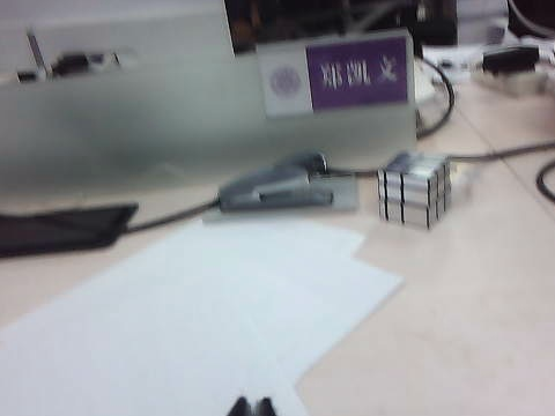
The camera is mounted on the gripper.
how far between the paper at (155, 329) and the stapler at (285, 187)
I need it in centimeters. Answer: I'd say 23.6cm.
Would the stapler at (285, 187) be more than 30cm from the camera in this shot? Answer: yep
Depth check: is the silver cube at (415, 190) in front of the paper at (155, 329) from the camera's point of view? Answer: nope
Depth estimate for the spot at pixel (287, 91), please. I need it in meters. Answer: The depth is 0.660m.
